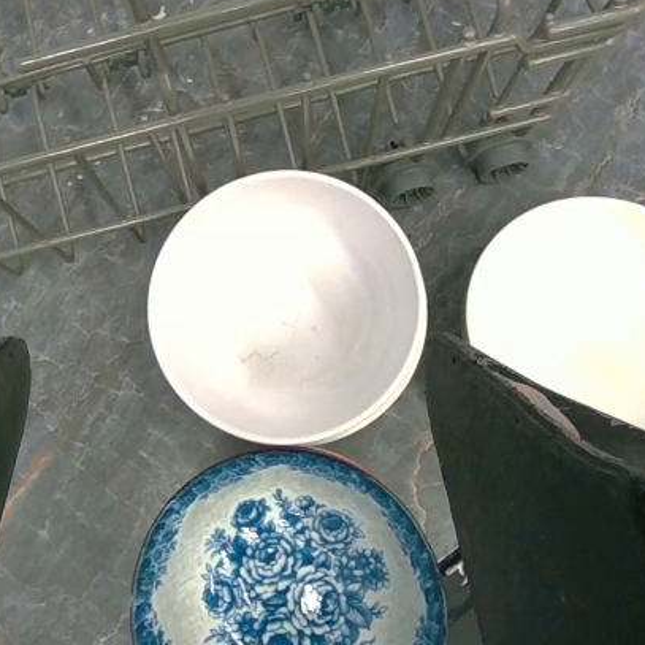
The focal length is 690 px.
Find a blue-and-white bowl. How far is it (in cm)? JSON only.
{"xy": [284, 561], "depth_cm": 30.1}
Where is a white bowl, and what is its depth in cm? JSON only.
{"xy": [284, 295], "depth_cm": 31.9}
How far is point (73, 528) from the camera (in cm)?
36.6
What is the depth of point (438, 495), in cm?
34.9
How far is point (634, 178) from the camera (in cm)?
37.7
